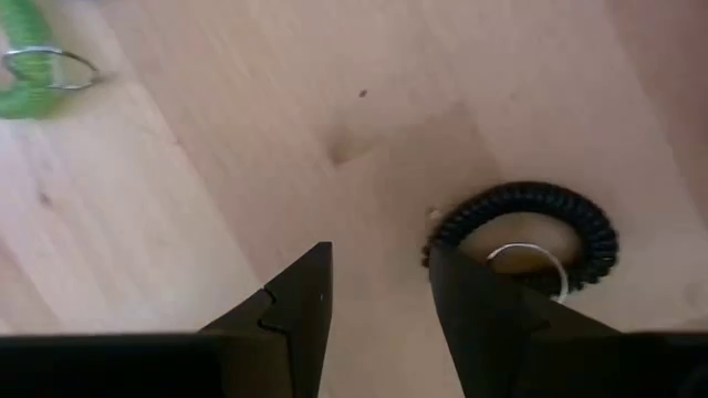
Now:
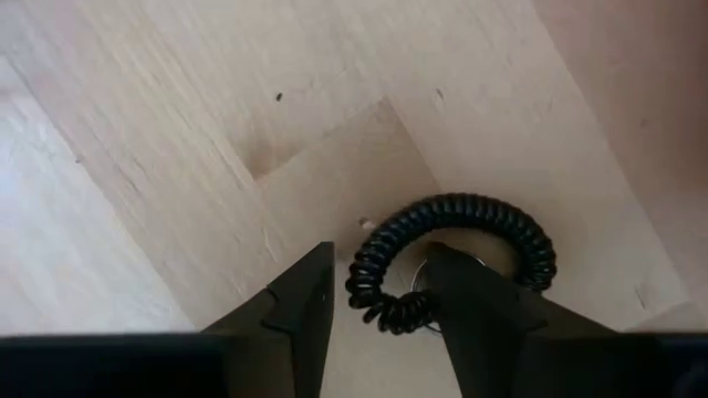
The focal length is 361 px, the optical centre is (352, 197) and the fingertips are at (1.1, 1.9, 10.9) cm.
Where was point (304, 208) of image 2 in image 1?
[378, 194]
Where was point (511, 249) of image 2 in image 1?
[576, 235]
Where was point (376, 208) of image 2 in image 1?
[446, 195]
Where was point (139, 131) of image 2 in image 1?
[233, 118]
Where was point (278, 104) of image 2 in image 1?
[361, 100]
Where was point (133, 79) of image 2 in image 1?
[232, 72]
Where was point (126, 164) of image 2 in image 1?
[219, 147]
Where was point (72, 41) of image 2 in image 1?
[181, 36]
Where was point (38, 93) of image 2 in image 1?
[148, 81]
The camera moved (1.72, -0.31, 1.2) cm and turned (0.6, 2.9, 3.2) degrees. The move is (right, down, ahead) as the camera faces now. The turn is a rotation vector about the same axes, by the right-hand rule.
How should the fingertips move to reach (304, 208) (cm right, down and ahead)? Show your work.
Same point in image 1: (378, 194)
Lens distortion: small
Without the rotation = (378, 194) rotated by (-0.6, -2.9, -3.2) degrees = (360, 197)
Shift in x = 360 − 304 = 56 px
Pixels from centre = 360 − 352 = 8 px
Depth = (focal length × move right − pixels from centre × move ahead) ÷ shift = (361 × 1.72 − 8 × 1.2) ÷ 56 = (620.92 − 9.6) ÷ 56 = 611.32 ÷ 56 = 10.9 cm
Right of the camera = (x − centre x) × depth ÷ focal length = (304 − 352) × 10.9 ÷ 361 = -1.4 cm
Down from the camera = (y − centre y) × depth ÷ focal length = (208 − 197) × 10.9 ÷ 361 = 0.3 cm
From the fingertips = (right, down, depth) − fingertips = (-1.4, 0.3, 10.9) − (1.1, 1.9, 10.9) = (-2.5, -1.6, 0.0) cm
Would closing now pinch that exact spot? maybe
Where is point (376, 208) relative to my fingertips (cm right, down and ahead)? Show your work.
Same point in image 1: (446, 195)
Lens distortion: small
Without the rotation = (446, 195) rotated by (-0.6, -2.9, -3.2) degrees = (427, 194)
Shift in x = 427 − 376 = 51 px
Pixels from centre = 427 − 352 = 75 px
Depth = (focal length × move right − pixels from centre × move ahead) ÷ shift = (361 × 1.72 − 75 × 1.2) ÷ 51 = (620.92 − 90) ÷ 51 = 530.92 ÷ 51 = 10.4 cm
Right of the camera = (x − centre x) × depth ÷ focal length = (376 − 352) × 10.4 ÷ 361 = 0.7 cm
Down from the camera = (y − centre y) × depth ÷ focal length = (208 − 197) × 10.4 ÷ 361 = 0.3 cm
From the fingertips = (right, down, depth) − fingertips = (0.7, 0.3, 10.4) − (1.1, 1.9, 10.9) = (-0.4, -1.6, -0.5) cm
Would closing now pinch that exact spot? maybe
